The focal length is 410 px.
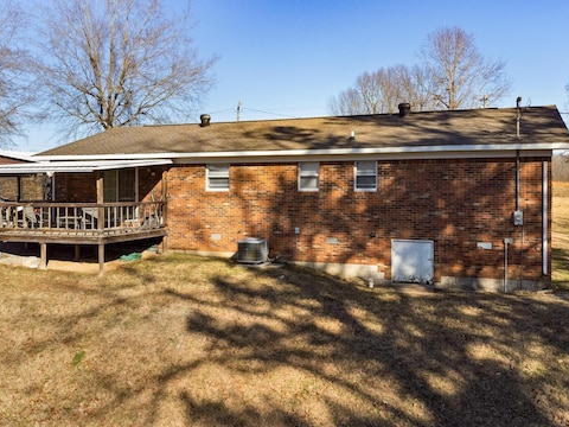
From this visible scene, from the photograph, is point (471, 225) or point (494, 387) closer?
point (494, 387)

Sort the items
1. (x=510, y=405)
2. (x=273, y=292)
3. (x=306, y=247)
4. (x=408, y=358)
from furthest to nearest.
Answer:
(x=306, y=247), (x=273, y=292), (x=408, y=358), (x=510, y=405)

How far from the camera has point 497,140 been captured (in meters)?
10.8

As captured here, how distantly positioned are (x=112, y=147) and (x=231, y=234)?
5797 millimetres

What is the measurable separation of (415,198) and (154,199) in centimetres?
816

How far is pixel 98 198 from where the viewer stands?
10760 mm

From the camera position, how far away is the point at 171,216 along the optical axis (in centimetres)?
1336

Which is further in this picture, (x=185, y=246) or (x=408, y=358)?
(x=185, y=246)

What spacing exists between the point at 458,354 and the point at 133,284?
24.0 feet

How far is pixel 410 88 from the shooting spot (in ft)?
136

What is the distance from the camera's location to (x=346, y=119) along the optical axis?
16.1 meters

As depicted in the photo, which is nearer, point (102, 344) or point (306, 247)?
point (102, 344)

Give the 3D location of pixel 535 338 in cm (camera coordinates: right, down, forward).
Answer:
(470, 235, 783)

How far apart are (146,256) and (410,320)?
8.04m

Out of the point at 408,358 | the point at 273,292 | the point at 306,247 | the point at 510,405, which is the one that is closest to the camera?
the point at 510,405

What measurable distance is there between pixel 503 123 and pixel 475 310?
21.5 feet

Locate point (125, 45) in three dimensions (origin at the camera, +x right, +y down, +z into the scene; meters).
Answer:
(-11.34, -11.92, 29.04)

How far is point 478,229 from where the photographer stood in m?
11.0

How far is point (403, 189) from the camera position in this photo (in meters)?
11.4

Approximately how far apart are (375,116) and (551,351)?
1052 cm

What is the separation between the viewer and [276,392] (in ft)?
20.5

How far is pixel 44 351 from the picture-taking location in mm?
7226

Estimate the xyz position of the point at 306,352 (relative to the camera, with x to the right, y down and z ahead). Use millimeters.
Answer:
(383, 2461, 7291)
